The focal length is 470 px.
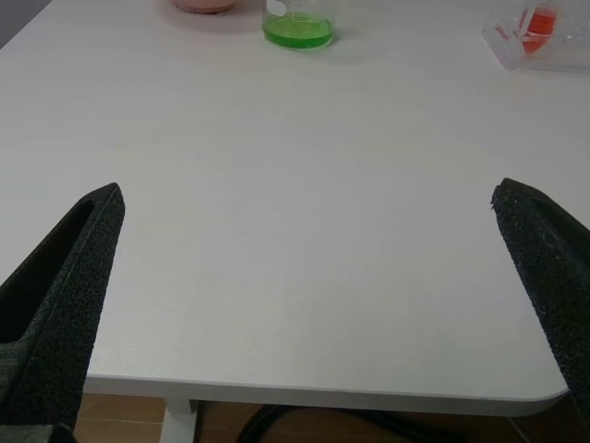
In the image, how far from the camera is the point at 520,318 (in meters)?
0.258

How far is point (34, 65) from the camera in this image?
40.6cm

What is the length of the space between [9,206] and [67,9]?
1.003 feet

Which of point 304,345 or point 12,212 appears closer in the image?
point 304,345

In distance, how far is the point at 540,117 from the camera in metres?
0.405

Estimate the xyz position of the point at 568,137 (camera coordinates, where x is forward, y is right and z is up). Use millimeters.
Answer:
(386, 221, 68)

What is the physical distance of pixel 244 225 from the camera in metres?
0.291

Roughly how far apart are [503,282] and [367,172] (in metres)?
0.116

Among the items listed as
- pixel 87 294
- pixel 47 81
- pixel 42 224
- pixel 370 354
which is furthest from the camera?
pixel 47 81

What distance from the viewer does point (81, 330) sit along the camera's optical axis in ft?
0.299

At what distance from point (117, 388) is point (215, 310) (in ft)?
0.196

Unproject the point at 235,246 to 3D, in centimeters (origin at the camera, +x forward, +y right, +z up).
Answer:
(27.9, -3.5, -1.5)

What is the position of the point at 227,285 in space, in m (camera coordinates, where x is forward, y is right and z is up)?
(0.259, -0.037, -0.035)

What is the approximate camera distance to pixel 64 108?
0.365 meters

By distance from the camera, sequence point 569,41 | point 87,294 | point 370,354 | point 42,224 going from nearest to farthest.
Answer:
point 87,294, point 370,354, point 42,224, point 569,41

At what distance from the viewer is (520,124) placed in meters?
0.393

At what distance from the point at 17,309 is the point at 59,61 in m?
0.406

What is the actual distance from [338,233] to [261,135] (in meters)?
0.111

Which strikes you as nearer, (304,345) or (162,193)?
(304,345)

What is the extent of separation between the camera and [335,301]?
0.257 meters

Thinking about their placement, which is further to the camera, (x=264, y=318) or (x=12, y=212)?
(x=12, y=212)

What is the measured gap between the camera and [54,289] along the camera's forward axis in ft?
0.275

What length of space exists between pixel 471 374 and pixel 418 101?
0.253 m
